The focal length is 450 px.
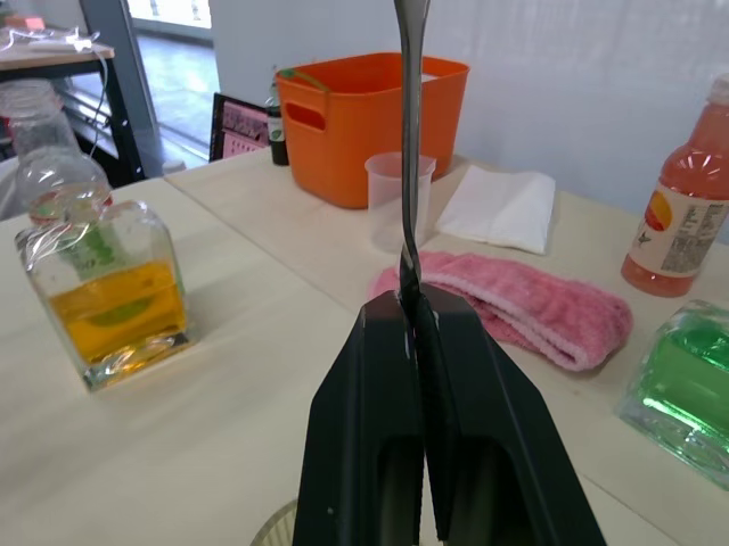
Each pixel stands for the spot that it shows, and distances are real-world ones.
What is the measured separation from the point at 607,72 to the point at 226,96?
798 mm

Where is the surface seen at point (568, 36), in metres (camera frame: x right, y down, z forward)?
(0.305, -0.346, 0.658)

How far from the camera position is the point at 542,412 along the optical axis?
0.064 metres

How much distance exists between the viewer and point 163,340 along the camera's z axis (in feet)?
1.149

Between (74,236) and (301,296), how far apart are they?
19.6cm

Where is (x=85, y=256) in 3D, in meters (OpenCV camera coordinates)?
(-0.181, -0.009, 0.291)

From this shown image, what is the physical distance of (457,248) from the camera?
0.503m

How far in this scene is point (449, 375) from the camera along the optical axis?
0.065 metres

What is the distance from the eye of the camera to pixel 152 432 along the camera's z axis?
30.4cm

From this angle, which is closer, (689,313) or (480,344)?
(480,344)

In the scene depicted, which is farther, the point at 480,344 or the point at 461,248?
the point at 461,248

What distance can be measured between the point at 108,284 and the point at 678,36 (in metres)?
0.705

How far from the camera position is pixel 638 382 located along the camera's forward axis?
0.306 metres

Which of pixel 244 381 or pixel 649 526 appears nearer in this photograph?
pixel 649 526

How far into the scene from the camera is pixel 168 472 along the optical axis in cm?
28.1

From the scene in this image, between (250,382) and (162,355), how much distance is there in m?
0.077

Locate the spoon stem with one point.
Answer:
[408,147]

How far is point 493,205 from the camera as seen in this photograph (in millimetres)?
580
